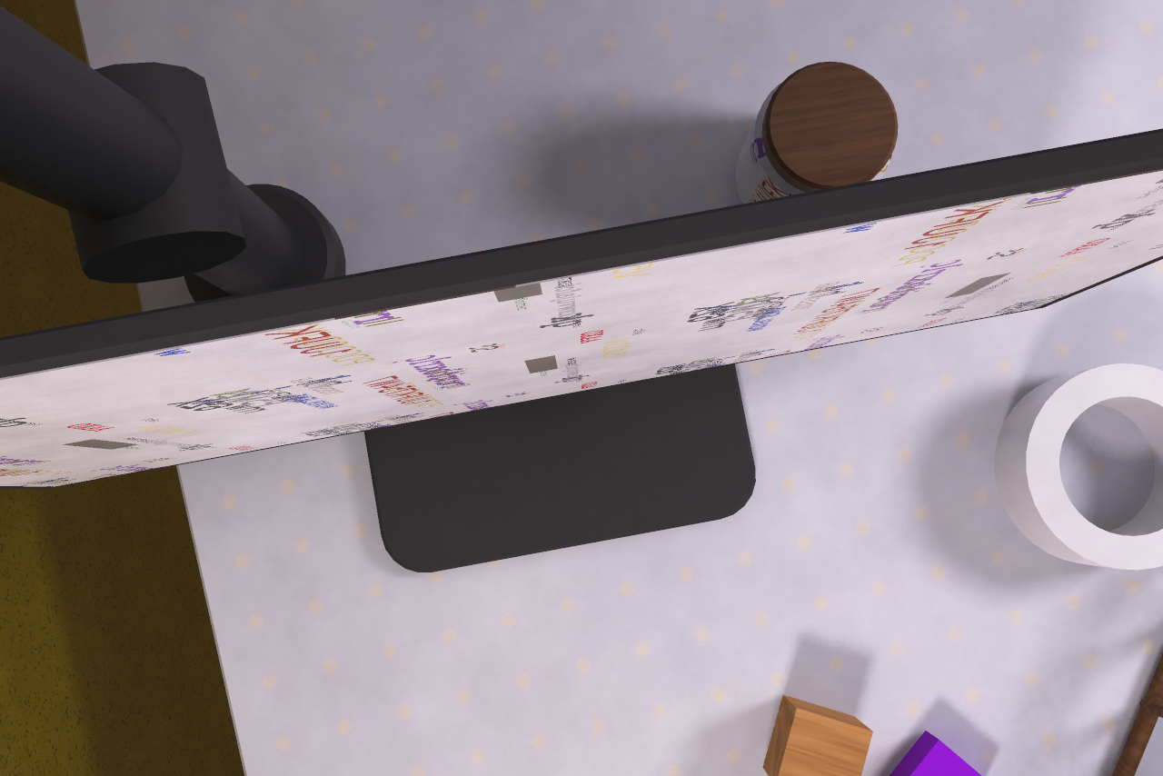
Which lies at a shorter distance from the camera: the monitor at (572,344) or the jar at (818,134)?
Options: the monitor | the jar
the monitor
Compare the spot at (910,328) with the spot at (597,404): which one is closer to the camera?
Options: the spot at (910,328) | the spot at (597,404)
the spot at (910,328)
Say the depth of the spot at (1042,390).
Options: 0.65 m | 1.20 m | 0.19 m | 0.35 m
0.65 m
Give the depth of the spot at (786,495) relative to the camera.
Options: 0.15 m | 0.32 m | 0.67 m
0.67 m
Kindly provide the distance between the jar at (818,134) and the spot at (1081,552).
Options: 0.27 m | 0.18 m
0.27 m
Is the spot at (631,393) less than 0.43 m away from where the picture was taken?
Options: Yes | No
No
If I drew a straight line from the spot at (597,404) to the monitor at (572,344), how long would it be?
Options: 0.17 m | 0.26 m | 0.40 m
0.26 m
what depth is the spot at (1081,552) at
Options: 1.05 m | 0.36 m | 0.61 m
0.61 m
